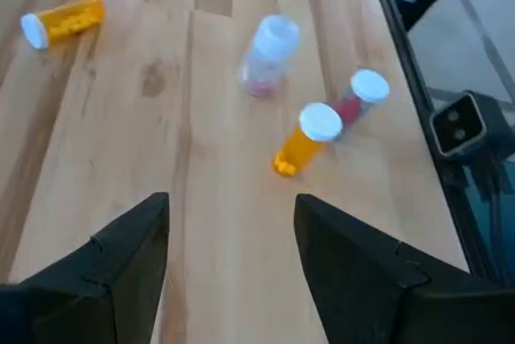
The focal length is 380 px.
(1) gripper pushed 2.2 inches where it points... still short of the white cap near (319, 119)?
Solution: yes
(2) So if I just push forward from here, do I pass within 2 inches of the orange bottle near (49, 26)?
Solution: no
(3) Is the white cap near (319, 119) located on the left relative to the gripper in this image?
Solution: no
(4) What is the depth value of the orange bottle near (49, 26)? Roughly is fine. Spell it out.
Solution: eleven inches
